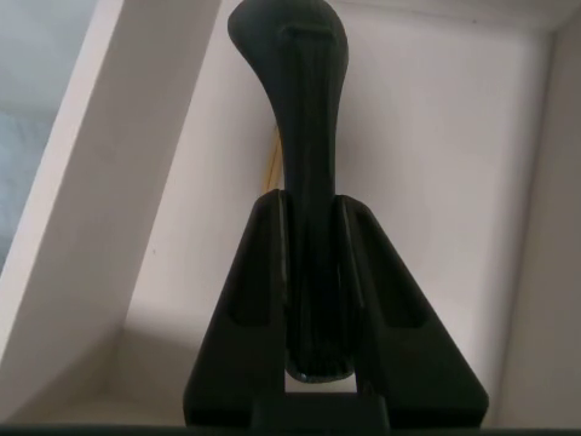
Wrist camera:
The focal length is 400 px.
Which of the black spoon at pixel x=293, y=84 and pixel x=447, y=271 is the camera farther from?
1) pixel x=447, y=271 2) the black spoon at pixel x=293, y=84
1

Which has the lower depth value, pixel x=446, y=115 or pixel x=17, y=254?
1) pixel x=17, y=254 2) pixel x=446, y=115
1

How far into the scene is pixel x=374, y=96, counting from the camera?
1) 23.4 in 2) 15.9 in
2

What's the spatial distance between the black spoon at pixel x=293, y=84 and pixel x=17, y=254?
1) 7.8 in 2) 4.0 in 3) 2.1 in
1

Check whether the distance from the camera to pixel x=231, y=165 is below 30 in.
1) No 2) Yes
2

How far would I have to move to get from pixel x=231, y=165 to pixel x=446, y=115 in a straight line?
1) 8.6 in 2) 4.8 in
1

